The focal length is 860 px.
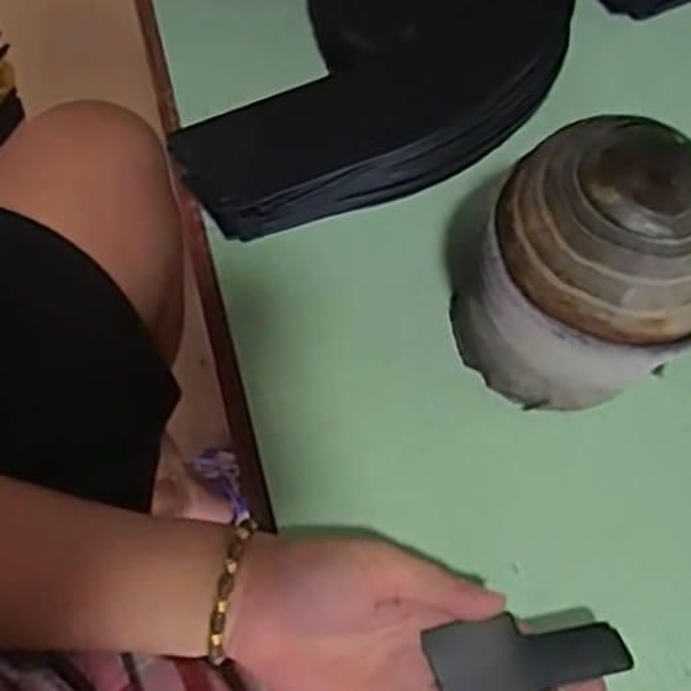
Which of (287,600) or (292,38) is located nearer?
(287,600)

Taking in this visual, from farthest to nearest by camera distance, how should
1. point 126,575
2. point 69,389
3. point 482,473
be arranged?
point 69,389 > point 482,473 > point 126,575

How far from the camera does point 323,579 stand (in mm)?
396

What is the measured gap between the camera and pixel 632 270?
331 mm

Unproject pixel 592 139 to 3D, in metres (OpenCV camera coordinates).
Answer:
(0.100, -0.084, 0.345)

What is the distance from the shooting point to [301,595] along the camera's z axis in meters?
0.396

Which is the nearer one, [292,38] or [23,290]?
[23,290]

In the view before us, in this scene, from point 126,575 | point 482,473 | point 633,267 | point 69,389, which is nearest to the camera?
point 633,267

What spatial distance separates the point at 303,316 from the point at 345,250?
4.6 cm

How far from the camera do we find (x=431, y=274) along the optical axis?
0.487 m

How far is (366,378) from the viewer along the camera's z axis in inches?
18.57

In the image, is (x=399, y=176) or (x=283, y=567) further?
(x=399, y=176)

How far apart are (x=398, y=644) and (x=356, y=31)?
0.325m

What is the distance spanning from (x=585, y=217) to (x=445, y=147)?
15.1 cm

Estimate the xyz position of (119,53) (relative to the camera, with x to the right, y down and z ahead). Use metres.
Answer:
(-0.447, -0.575, 1.625)

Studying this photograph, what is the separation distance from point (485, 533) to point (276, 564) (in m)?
0.111

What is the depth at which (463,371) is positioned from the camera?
472 mm

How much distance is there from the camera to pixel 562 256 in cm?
34.3

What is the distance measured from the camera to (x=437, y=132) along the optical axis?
1.467 feet

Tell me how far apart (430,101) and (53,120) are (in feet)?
0.863

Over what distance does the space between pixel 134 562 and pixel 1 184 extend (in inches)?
11.14

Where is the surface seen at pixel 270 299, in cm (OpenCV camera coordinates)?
(-4.2, -2.7, 48.2)

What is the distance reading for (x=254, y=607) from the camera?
1.313 ft
